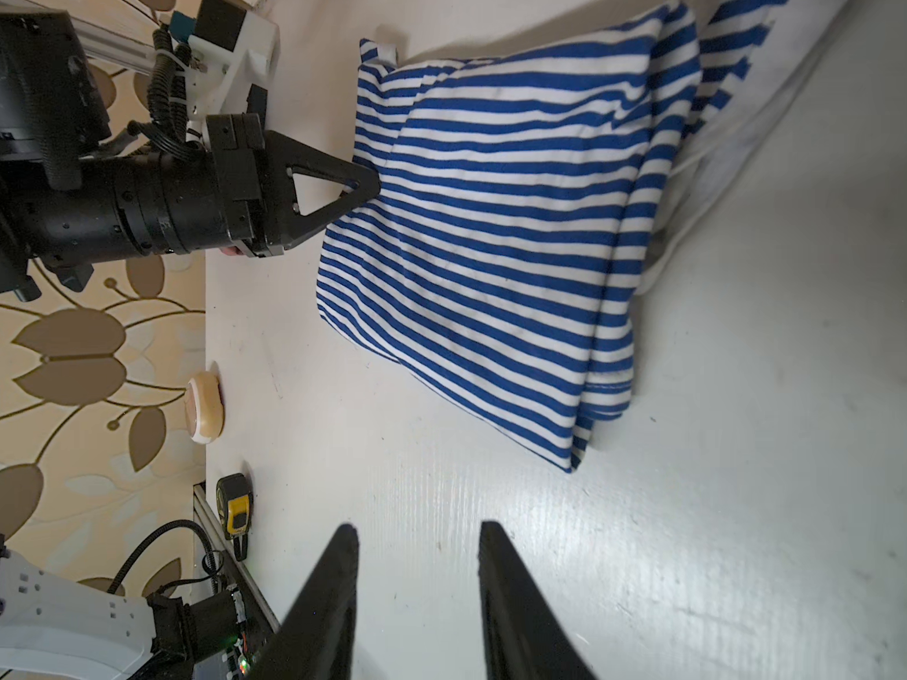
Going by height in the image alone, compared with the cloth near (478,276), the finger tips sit lower.
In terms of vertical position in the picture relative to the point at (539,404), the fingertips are further down.
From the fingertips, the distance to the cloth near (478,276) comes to 5.4 in.
